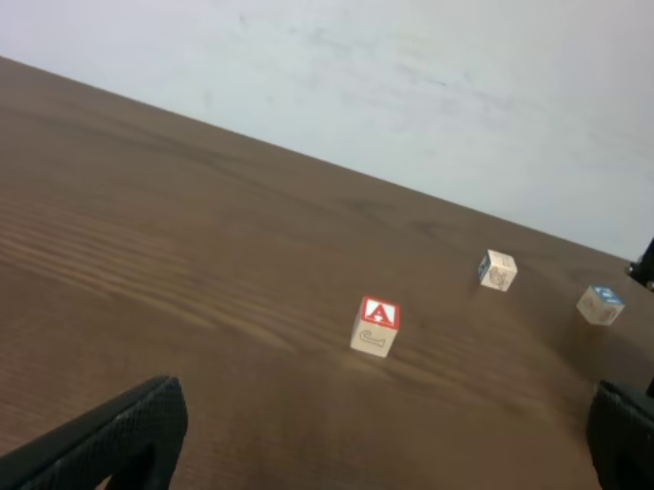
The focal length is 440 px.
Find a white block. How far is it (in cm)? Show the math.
Position in the image: (600, 305)
Opposite edges: (586, 291), (614, 319)
Apparent size = √((614 - 586)² + (319 - 291)²) = 40 px
True size ≈ 4.1 cm
Depth = focal length · true size / apparent size = 440 · 4.1 / 40 = 45.1 cm
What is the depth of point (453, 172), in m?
0.636
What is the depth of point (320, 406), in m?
0.287
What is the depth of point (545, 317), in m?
0.456
